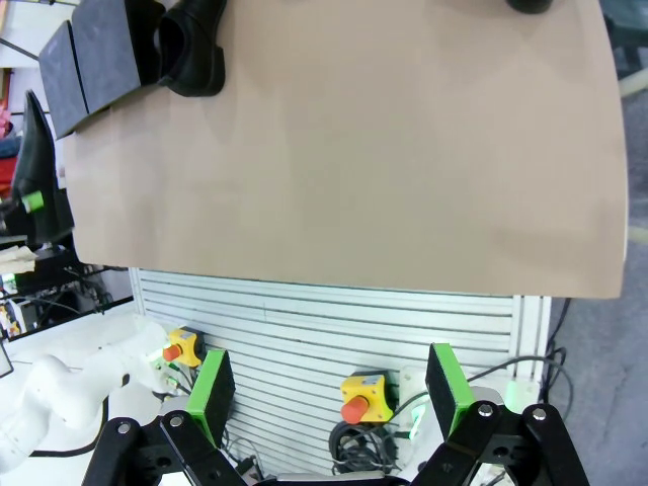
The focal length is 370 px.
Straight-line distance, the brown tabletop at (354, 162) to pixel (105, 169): 0.615 m.
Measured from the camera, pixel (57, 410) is 0.607 m away.
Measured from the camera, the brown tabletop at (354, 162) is 0.437 m away.
